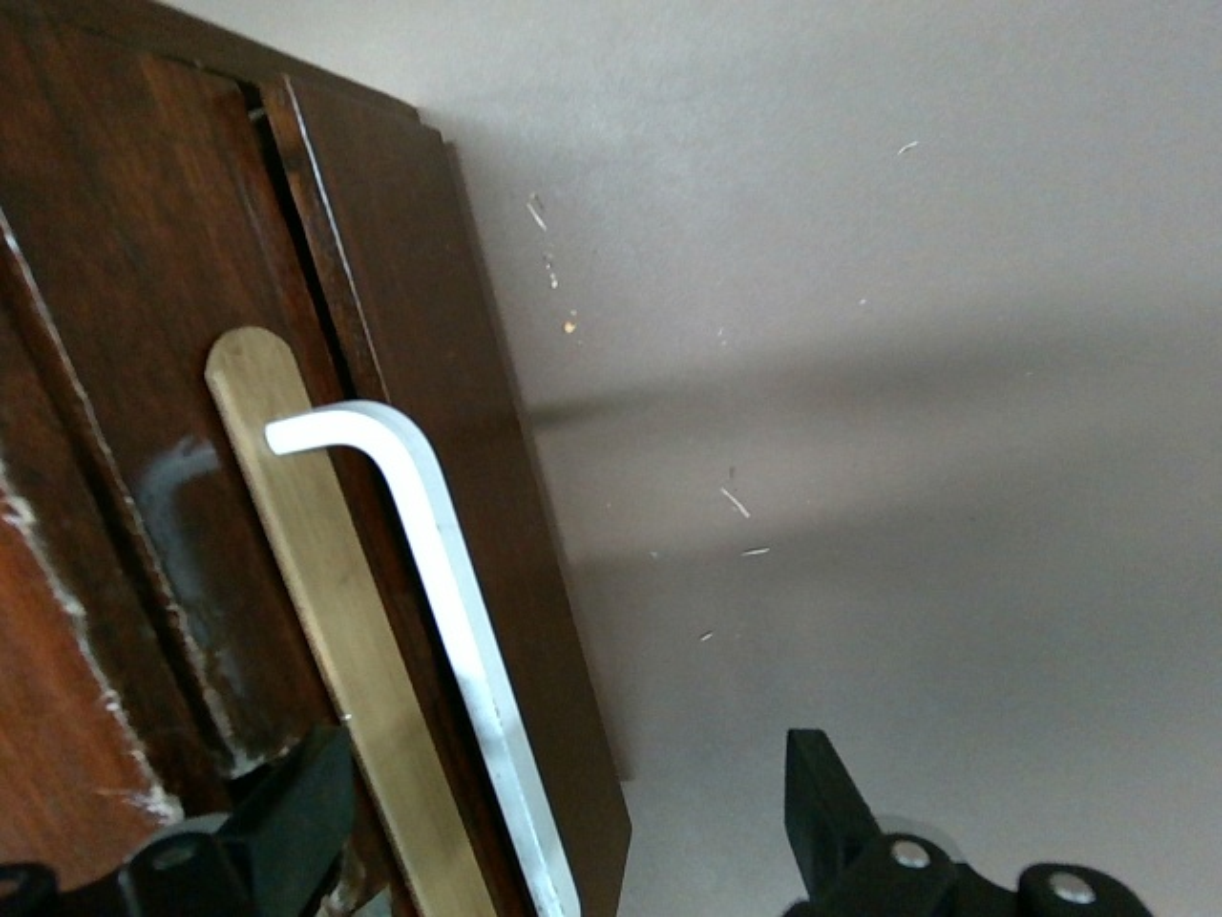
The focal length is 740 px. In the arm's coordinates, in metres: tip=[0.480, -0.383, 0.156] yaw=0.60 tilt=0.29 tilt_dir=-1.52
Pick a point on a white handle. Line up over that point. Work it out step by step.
White handle: pixel (371, 428)
Going straight down, the gripper lands at: (651, 486)
Error right in the picture ≈ -0.042 m
Error up in the picture ≈ 0.070 m
Picture right, in the arm's axes = (cos(yaw), sin(yaw)) = (cos(0.60), sin(0.60)) = (0.825, 0.565)
Picture up, in the arm's axes = (-sin(yaw), cos(yaw)) = (-0.565, 0.825)
Move = error right · picture right + error up · picture up = -0.042 · (0.825, 0.565) + 0.070 · (-0.565, 0.825) = (-0.074, 0.034) m
Goal = tip + move = (0.480, -0.383) + (-0.074, 0.034) = (0.406, -0.349) m
Length of the move = √((-0.074)² + 0.034²) = 0.081 m
Lined up already (within 0.02 m)? 0.081 ≥ 0.02, so no
